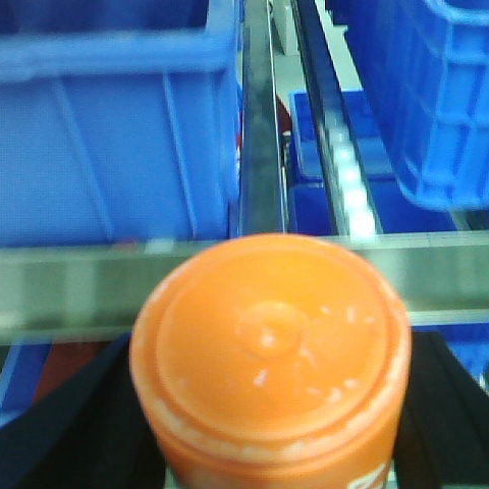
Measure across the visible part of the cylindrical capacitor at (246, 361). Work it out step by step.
Physical size ≈ 4.8 cm
Edge pixels: (129, 361), (410, 361)
Size in pixels = 410 - 129 = 281 px
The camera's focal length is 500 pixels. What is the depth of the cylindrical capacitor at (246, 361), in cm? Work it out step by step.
Depth = focal length · physical size / size in pixels = 500 · 4.8 / 281 = 8.5 cm
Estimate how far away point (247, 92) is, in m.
0.59
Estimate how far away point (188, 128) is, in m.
0.34
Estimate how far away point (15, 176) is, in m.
0.35
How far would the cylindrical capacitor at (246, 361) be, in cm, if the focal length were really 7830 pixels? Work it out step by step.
Depth = focal length · physical size / size in pixels = 7830 · 4.8 / 281 = 133.8 cm
